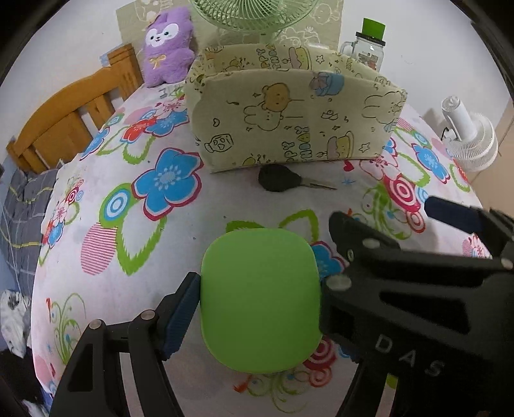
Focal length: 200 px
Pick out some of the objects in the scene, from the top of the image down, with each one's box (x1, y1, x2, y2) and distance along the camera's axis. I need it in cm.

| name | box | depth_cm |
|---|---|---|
| fabric storage box | [184, 44, 407, 172] | 12.2 |
| black key | [258, 164, 302, 192] | 17.7 |

